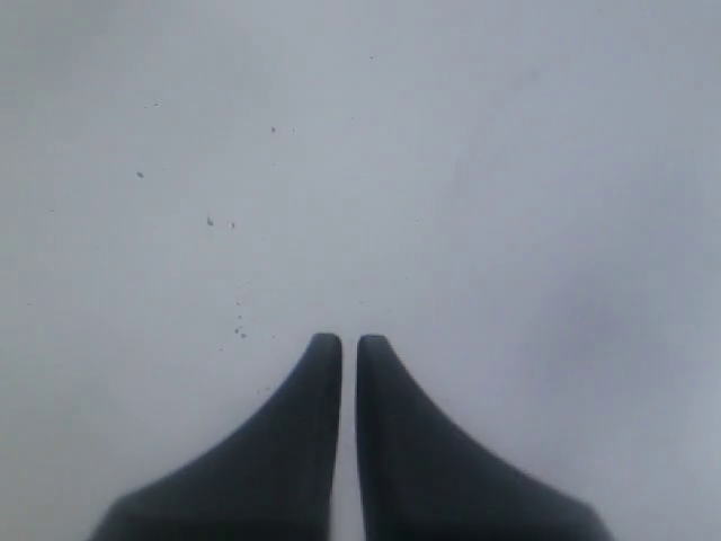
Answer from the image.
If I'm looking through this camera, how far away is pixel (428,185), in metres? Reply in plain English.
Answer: Around 0.662 meters.
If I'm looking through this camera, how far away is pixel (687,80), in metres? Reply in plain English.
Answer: Around 0.687 meters.
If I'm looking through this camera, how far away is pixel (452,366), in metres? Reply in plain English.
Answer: Around 0.666 meters.
